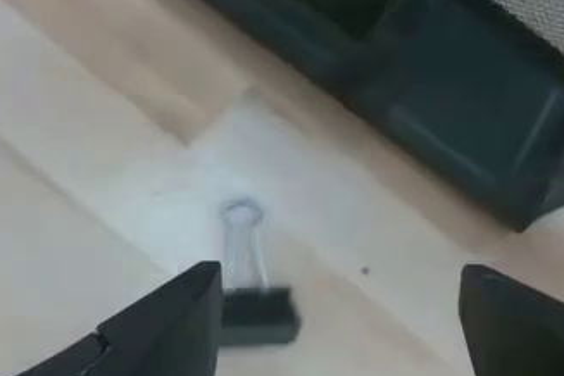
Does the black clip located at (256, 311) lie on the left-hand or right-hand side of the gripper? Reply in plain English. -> To bring the tool in line with the black clip located at (256, 311), nudge it left.
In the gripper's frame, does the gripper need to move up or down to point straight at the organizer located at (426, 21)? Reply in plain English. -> For pointing at the organizer located at (426, 21), the required vertical shift in the gripper frame is up.
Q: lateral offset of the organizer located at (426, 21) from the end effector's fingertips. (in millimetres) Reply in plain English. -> The left/right gap between the gripper fingers and the organizer located at (426, 21) measures 57 mm to the right.
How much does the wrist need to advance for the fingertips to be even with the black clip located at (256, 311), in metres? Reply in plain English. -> Moving straight along its axis, the tool tip reaches the level of the black clip located at (256, 311) after 0.079 m.
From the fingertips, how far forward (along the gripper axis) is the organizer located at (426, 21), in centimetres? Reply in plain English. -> Moving straight along its axis, the tool tip reaches the level of the organizer located at (426, 21) after 19.5 cm.
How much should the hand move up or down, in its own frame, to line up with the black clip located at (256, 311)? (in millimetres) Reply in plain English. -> For the arm to point straight at the black clip located at (256, 311), its up/down shift in the gripper's frame is 58 mm down.
